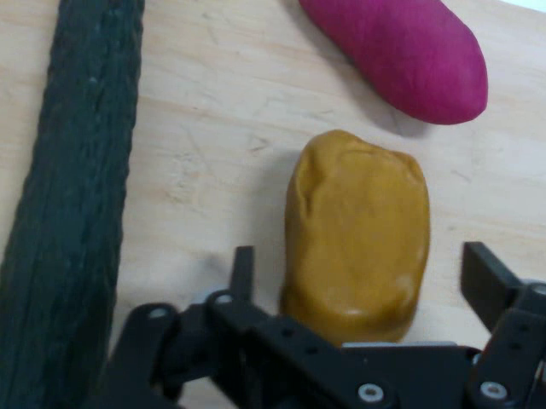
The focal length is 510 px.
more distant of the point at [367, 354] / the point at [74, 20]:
The point at [74, 20]
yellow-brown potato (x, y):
[358, 234]
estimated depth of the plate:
No plate visible
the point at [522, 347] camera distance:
4.2 inches
